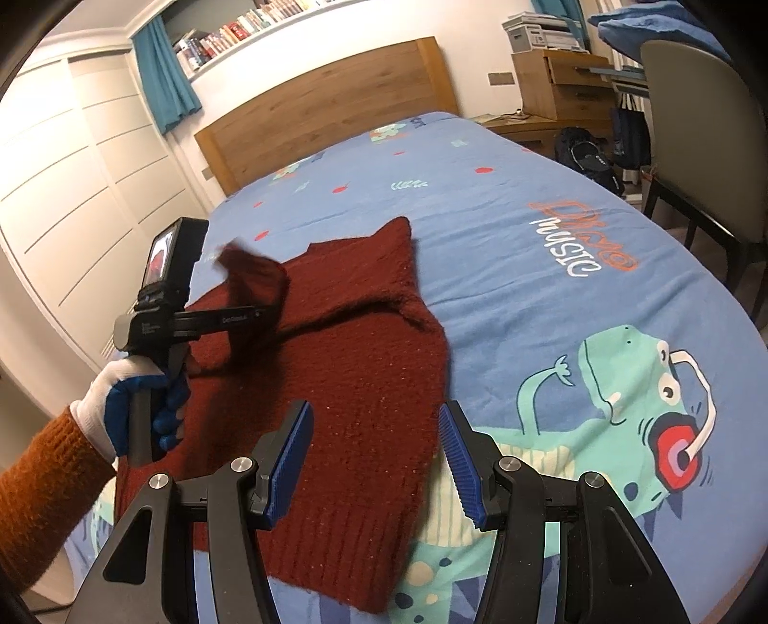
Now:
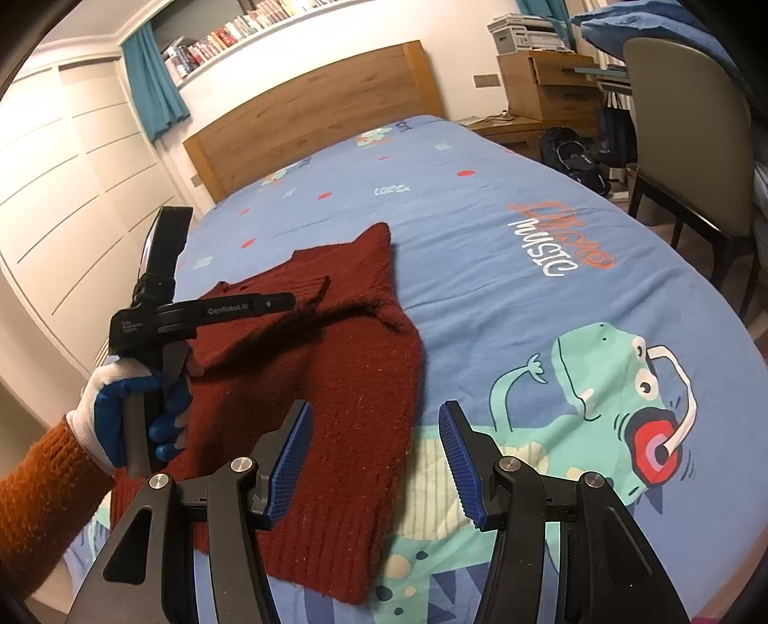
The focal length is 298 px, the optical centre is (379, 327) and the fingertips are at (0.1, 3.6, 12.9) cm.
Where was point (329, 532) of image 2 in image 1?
[349, 538]
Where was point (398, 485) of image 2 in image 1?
[424, 490]
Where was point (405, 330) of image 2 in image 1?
[431, 327]
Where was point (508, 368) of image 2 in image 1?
[535, 369]
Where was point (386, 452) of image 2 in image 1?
[412, 456]
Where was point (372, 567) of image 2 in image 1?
[395, 575]
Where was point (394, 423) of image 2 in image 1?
[421, 424]
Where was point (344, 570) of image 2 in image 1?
[365, 577]
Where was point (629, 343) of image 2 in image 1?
[653, 347]
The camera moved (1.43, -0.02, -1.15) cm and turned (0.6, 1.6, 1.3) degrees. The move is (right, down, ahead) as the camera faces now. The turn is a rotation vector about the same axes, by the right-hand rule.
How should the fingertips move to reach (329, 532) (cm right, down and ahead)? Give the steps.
Match in image 1: (349, 538)
Lens distortion: too large to triangulate
Depth by eye ≈ 18.1 cm
Right of the camera ≈ -3.7 cm
Down from the camera ≈ 15.3 cm
From the fingertips = (right, down, depth) - fingertips = (-3.7, 15.3, 18.1) - (0.1, 3.6, 12.9) = (-3.8, 11.7, 5.2) cm
Between the fingers? no
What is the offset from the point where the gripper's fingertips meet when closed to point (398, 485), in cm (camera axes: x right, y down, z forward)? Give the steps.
Match in image 1: (424, 490)
Lens distortion: too large to triangulate
Depth by eye ≈ 18.9 cm
Right of the camera ≈ 1.3 cm
Down from the camera ≈ 11.2 cm
From the fingertips = (right, down, depth) - fingertips = (1.3, 11.2, 18.9) - (0.1, 3.6, 12.9) = (1.2, 7.6, 6.0) cm
Between the fingers? no
